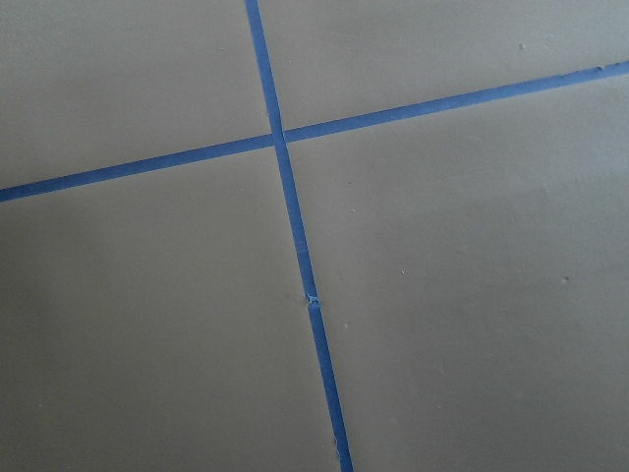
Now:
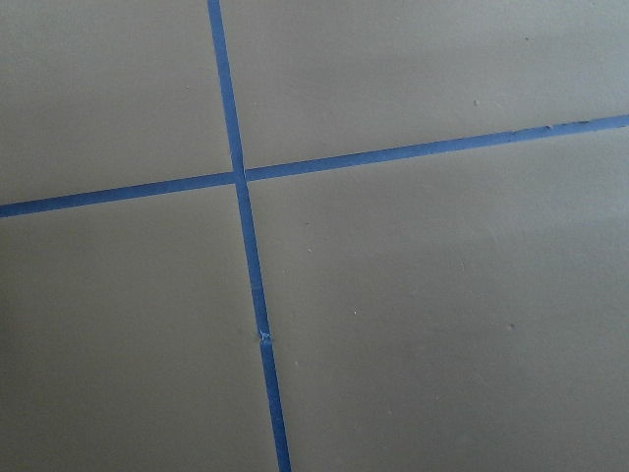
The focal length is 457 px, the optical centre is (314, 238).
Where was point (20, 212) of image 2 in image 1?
[61, 187]
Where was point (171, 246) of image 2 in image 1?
[213, 213]
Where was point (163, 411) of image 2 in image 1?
[216, 377]
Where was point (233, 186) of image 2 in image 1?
[272, 148]
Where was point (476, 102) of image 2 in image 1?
[522, 46]
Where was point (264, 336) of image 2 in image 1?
[312, 299]
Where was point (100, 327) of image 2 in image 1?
[149, 298]
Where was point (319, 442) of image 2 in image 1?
[372, 402]
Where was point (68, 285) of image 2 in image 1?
[114, 257]
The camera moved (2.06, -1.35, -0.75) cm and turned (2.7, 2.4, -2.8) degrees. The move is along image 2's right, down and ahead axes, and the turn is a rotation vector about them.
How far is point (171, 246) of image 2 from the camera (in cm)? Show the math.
In image 1: (213, 213)
Lens distortion: small
Without the rotation = (213, 213) rotated by (-2.7, -2.4, 2.8) degrees = (194, 229)
Shift in x = 194 - 171 = 23 px
Pixels from centre = 194 - 314 = -120 px
Depth = (focal length * move right - pixels from centre * move ahead) / shift = (457 * 2.06 - (-120) * (-0.75)) / 23 = (941.42 - 90) / 23 = 851.42 / 23 = 37.0 cm
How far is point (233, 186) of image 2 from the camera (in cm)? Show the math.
In image 1: (272, 148)
Lens distortion: small
Without the rotation = (272, 148) rotated by (-2.7, -2.4, 2.8) degrees = (257, 167)
Shift in x = 257 - 233 = 24 px
Pixels from centre = 257 - 314 = -57 px
Depth = (focal length * move right - pixels from centre * move ahead) / shift = (457 * 2.06 - (-57) * (-0.75)) / 24 = (941.42 - 42.75) / 24 = 898.67 / 24 = 37.4 cm
